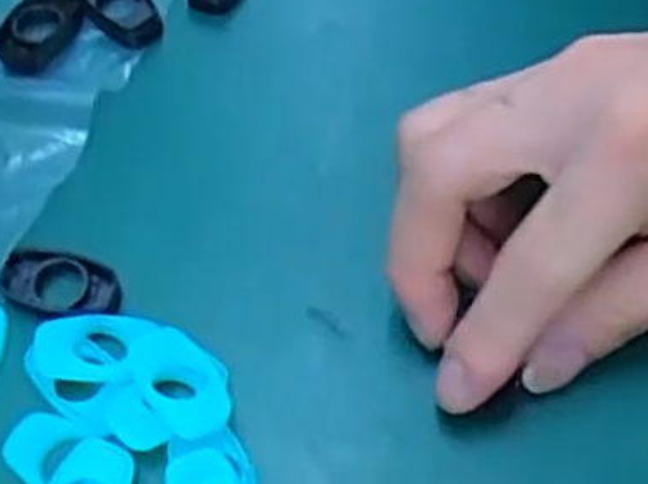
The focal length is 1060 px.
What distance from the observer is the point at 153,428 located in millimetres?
261

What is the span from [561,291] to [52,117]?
16.1 cm

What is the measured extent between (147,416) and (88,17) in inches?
5.54

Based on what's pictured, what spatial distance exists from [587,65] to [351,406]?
0.104 meters

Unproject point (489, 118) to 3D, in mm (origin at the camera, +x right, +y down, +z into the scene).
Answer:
(40, -29, 253)

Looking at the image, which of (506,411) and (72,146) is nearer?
(506,411)

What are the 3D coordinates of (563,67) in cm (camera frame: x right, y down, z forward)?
(5.7, -4.1, 24.9)

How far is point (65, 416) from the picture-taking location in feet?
0.886

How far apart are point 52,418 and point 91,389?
0.48 inches

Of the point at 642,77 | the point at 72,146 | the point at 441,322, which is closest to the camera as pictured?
the point at 642,77

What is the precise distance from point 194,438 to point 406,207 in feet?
0.253

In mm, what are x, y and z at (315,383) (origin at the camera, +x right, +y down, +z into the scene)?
(-2, 37, 279)

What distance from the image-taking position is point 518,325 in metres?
0.244

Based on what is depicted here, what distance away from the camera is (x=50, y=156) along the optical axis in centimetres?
31.2

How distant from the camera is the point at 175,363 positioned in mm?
273

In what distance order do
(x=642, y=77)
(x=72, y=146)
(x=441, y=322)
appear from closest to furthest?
1. (x=642, y=77)
2. (x=441, y=322)
3. (x=72, y=146)

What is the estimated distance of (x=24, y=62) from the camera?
1.073 feet

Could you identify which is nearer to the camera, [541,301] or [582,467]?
[541,301]

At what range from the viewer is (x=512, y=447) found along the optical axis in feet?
0.888

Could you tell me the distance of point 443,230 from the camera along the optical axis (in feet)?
0.846

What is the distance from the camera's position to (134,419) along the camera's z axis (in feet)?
0.862

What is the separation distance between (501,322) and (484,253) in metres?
0.039

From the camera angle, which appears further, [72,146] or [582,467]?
[72,146]
